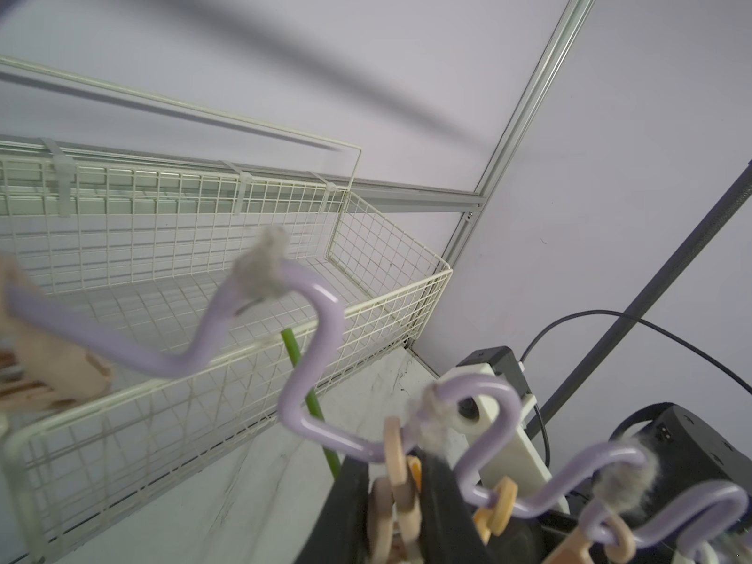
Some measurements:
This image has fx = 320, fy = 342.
How far is it from the fingertips to the peach clip @ column 399, row 492 in centimetres? Round it.
Answer:
I'd put it at 2 cm.
